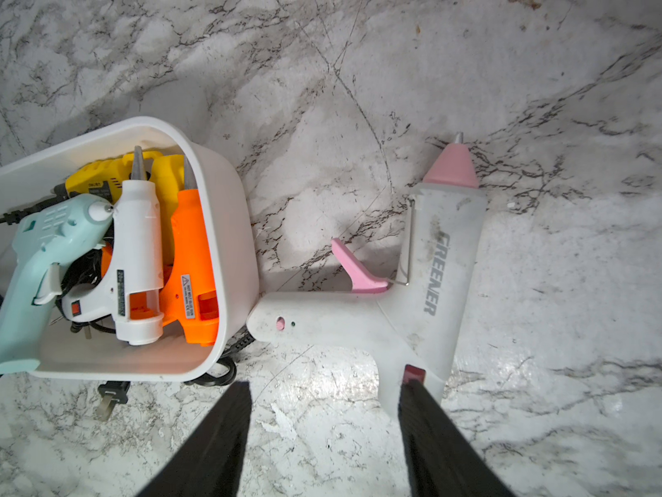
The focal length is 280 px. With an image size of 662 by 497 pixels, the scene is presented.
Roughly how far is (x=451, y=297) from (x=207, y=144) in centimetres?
21.8

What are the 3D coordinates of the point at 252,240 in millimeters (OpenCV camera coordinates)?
(-63, -6, 221)

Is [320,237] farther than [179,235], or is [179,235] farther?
[320,237]

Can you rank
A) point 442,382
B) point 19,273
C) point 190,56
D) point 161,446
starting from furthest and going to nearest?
point 161,446 → point 190,56 → point 19,273 → point 442,382

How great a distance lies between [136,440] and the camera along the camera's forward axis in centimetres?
29.8

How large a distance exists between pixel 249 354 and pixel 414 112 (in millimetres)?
223

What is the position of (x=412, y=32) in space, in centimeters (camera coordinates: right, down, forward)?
(5.3, -13.2, 18.0)

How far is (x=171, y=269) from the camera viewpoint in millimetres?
193

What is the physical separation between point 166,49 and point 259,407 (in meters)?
0.303

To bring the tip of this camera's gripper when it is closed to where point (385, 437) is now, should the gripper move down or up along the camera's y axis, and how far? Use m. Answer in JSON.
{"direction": "down", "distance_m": 0.088}

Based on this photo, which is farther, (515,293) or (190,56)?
(190,56)

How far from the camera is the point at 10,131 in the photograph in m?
0.304

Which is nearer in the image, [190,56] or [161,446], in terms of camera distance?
[190,56]

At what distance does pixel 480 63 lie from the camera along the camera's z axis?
172 millimetres

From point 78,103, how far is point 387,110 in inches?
12.10

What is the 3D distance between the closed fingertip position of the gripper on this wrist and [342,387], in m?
0.141

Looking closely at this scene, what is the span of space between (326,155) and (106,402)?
0.267 meters

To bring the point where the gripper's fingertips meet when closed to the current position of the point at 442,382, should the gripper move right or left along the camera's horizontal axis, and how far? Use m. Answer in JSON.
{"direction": "right", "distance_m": 0.066}

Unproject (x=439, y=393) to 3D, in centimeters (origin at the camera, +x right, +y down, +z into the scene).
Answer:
(6.4, 8.0, 16.9)

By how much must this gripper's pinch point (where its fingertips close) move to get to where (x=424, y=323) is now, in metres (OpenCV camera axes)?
(0.054, -0.009, 0.063)

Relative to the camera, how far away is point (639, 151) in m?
0.157

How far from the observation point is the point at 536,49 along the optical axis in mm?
163

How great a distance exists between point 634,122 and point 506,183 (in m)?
0.067

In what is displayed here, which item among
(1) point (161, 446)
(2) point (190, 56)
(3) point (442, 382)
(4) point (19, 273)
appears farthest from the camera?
(1) point (161, 446)

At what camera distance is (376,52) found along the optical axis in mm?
188

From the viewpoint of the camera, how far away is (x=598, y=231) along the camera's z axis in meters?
0.166

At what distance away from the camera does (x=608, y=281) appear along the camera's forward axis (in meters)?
0.168
